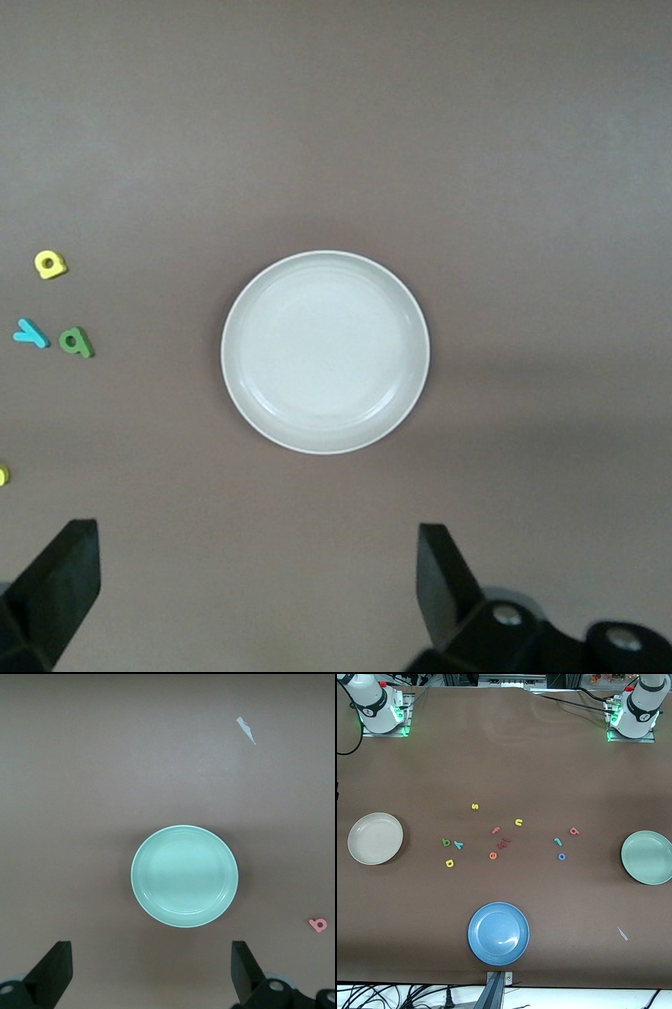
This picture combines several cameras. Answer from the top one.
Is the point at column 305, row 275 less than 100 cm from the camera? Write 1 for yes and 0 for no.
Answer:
1
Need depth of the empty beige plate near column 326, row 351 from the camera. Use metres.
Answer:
0.536 m
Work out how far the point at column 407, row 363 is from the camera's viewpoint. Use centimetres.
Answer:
53.4 cm
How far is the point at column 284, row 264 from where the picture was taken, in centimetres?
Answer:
50.4 cm
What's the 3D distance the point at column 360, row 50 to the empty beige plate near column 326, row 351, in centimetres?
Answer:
28.0 cm
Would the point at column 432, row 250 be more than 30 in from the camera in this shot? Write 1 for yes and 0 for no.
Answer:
0
